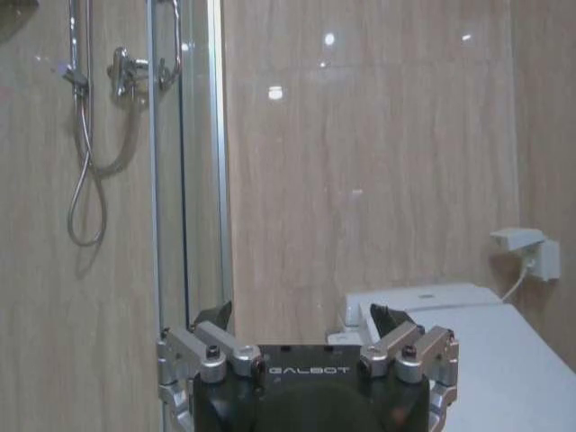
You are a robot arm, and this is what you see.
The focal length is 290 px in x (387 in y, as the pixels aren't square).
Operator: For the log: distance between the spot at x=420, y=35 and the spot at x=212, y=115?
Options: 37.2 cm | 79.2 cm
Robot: 79.2 cm
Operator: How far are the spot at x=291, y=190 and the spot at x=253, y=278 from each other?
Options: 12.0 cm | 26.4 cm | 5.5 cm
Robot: 26.4 cm
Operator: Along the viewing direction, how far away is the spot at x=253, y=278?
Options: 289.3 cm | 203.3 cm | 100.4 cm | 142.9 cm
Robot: 100.4 cm
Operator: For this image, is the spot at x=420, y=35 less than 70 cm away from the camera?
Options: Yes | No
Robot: No
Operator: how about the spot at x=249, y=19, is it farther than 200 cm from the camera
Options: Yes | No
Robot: No
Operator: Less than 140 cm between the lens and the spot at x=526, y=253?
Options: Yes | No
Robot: Yes
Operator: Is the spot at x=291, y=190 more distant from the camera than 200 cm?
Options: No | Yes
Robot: No
